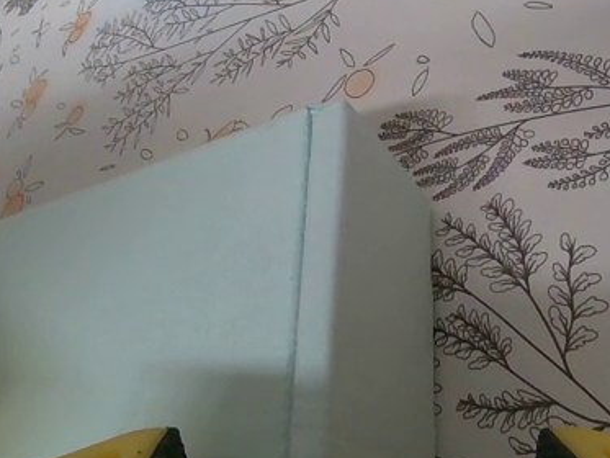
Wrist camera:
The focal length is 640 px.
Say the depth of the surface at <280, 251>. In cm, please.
10.2
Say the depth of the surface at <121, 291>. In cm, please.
12.0
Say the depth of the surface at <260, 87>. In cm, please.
19.3
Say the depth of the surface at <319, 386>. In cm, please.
9.1
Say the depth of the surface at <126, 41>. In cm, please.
25.4
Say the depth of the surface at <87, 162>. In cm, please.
23.2
